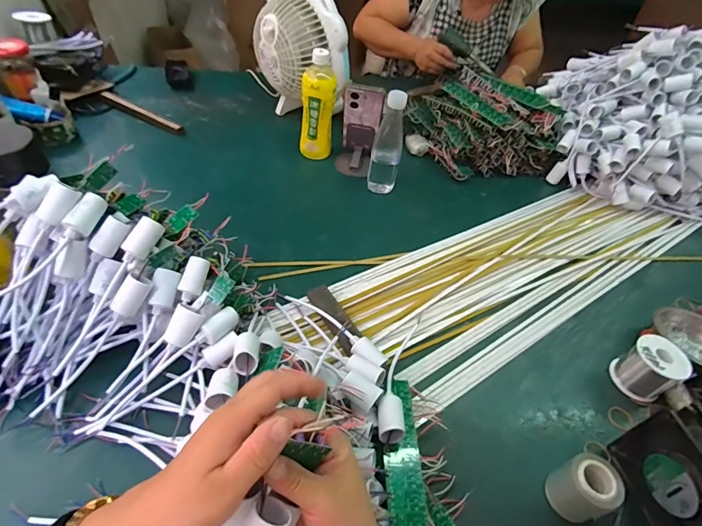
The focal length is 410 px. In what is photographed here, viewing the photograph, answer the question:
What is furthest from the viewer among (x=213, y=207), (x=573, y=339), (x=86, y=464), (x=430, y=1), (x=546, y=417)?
(x=430, y=1)

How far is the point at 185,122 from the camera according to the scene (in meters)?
0.904

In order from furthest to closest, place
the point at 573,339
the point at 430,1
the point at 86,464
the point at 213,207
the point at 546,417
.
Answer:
the point at 430,1
the point at 213,207
the point at 573,339
the point at 546,417
the point at 86,464

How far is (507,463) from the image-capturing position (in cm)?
48.7

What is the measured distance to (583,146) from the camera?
85.2cm

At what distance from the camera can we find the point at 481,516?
441 mm

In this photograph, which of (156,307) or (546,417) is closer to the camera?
(156,307)

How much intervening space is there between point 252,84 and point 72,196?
719 mm

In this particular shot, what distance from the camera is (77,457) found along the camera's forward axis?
1.451 ft

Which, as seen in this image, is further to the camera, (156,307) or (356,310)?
(356,310)

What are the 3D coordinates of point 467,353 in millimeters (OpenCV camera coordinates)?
(166, 129, 582)

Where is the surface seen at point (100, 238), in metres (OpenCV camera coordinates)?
(-0.282, -0.027, 0.459)

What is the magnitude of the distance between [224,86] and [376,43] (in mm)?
454

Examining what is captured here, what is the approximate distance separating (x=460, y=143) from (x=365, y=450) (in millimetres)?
645

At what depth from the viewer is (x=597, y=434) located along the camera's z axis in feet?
1.707

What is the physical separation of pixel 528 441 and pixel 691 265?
547 mm

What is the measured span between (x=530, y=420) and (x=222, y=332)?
1.329ft

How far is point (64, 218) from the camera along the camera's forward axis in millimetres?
440

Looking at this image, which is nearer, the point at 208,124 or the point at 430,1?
the point at 208,124

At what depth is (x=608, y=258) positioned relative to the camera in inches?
29.62

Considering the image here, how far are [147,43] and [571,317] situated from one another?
6.403 feet

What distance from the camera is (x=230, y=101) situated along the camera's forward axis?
99.6 centimetres

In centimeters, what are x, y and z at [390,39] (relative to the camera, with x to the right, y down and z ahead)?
(11.2, -62.6, 114.2)
